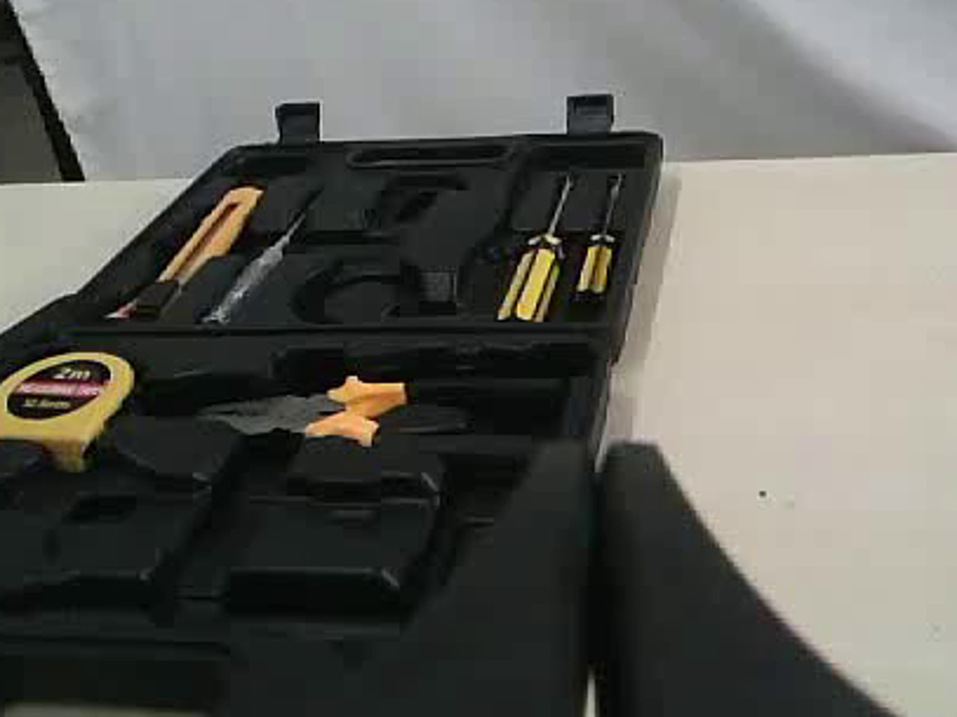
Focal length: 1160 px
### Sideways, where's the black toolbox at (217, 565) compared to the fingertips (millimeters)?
From here, 120 millimeters to the left.

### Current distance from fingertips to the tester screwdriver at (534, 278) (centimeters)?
My estimate: 42.8 centimeters.

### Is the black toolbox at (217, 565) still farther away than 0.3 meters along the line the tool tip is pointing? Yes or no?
No.

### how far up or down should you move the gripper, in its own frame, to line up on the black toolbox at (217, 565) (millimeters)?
It's 176 millimeters down.

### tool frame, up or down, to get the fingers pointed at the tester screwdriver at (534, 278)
Move the gripper down.

